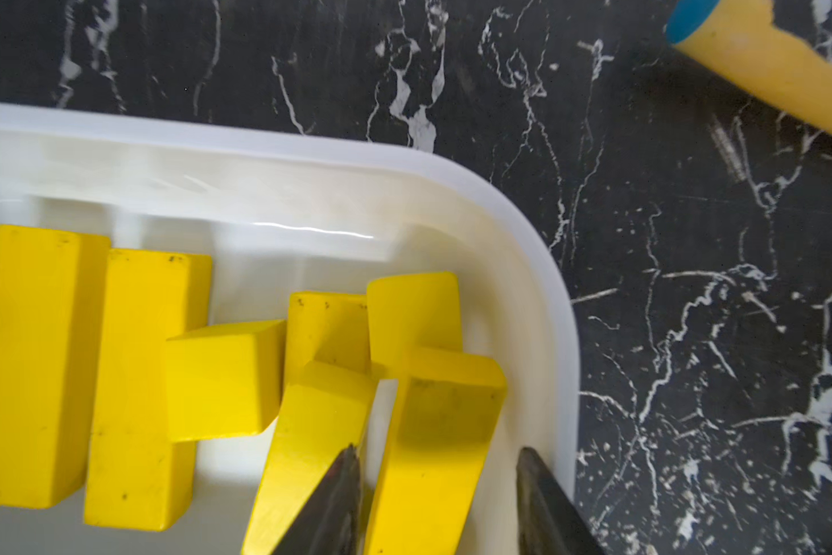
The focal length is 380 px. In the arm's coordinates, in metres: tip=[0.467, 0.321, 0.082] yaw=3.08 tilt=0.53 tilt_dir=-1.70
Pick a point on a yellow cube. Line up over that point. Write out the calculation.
Yellow cube: pixel (451, 394)
Spot straight below the gripper: (440, 441)
Gap right in the picture ≈ 0.002 m
Gap up in the picture ≈ 0.013 m
Picture right, in the arm's axes = (cos(yaw), sin(yaw)) = (cos(3.08), sin(3.08)) = (-0.998, 0.062)
Picture up, in the arm's axes = (-sin(yaw), cos(yaw)) = (-0.062, -0.998)
Move = gap right * picture right + gap up * picture up = 0.002 * (-0.998, 0.062) + 0.013 * (-0.062, -0.998) = (-0.003, -0.013) m
Goal = tip + move = (0.467, 0.321) + (-0.003, -0.013) = (0.464, 0.308) m
Length of the move = sqrt((-0.003)^2 + (-0.013)^2) = 0.013 m
Already lined up (within 0.02 m)? 0.013 < 0.02, so yes
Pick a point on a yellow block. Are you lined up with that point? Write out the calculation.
Yellow block: pixel (45, 292)
Spot straight below the gripper: (440, 441)
Gap right in the picture ≈ -0.137 m
Gap up in the picture ≈ 0.039 m
Picture right, in the arm's axes = (cos(yaw), sin(yaw)) = (cos(3.08), sin(3.08)) = (-0.998, 0.062)
Picture up, in the arm's axes = (-sin(yaw), cos(yaw)) = (-0.062, -0.998)
Move = gap right * picture right + gap up * picture up = -0.137 * (-0.998, 0.062) + 0.039 * (-0.062, -0.998) = (0.134, -0.047) m
Goal = tip + move = (0.467, 0.321) + (0.134, -0.047) = (0.601, 0.274) m
Length of the move = sqrt(0.134^2 + (-0.047)^2) = 0.142 m
Lined up (within 0.02 m)? 0.142 >= 0.02, so no
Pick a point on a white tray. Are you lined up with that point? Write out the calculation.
White tray: pixel (307, 213)
Spot straight below the gripper: (440, 441)
Gap right in the picture ≈ -0.050 m
Gap up in the picture ≈ 0.066 m
Picture right, in the arm's axes = (cos(yaw), sin(yaw)) = (cos(3.08), sin(3.08)) = (-0.998, 0.062)
Picture up, in the arm's axes = (-sin(yaw), cos(yaw)) = (-0.062, -0.998)
Move = gap right * picture right + gap up * picture up = -0.050 * (-0.998, 0.062) + 0.066 * (-0.062, -0.998) = (0.046, -0.069) m
Goal = tip + move = (0.467, 0.321) + (0.046, -0.069) = (0.513, 0.252) m
Length of the move = sqrt(0.046^2 + (-0.069)^2) = 0.083 m
Lined up (within 0.02 m)? 0.083 >= 0.02, so no
